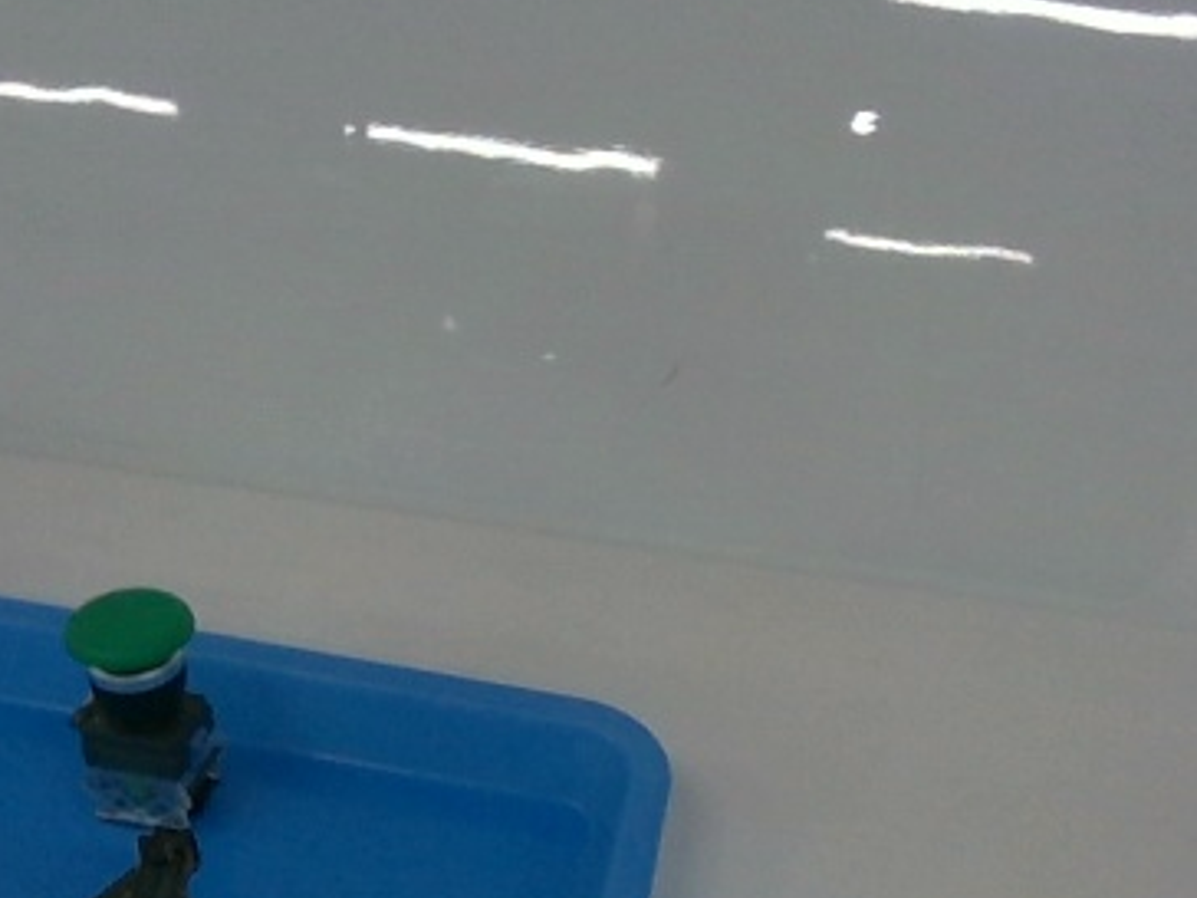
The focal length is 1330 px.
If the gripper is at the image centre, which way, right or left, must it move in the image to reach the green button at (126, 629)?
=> left
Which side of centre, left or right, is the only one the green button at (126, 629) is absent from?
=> right
